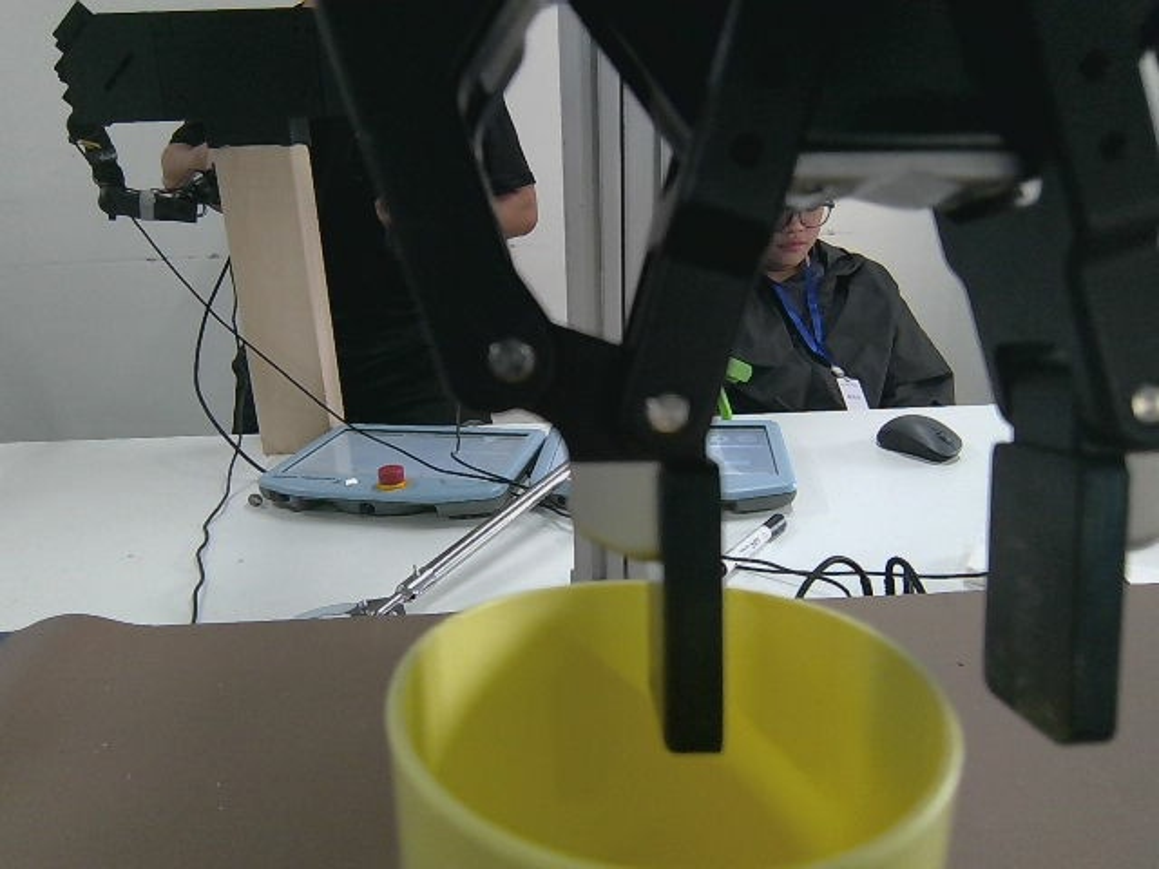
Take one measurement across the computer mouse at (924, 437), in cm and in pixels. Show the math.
Real span: about 9.6 cm
Opposite edges: (882, 427), (959, 446)
Span in the image = sqrt((959 - 882)^2 + (446 - 427)^2) = 79 px
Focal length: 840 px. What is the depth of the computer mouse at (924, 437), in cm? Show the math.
Distance = focal length * real span / span in the image = 840 * 9.6 / 79 = 102.1 cm
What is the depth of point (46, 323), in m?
2.375
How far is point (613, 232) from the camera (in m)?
0.443
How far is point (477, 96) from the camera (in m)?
0.113
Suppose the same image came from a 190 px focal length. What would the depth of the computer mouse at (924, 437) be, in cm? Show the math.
Distance = focal length * real span / span in the image = 190 * 9.6 / 79 = 23.1 cm
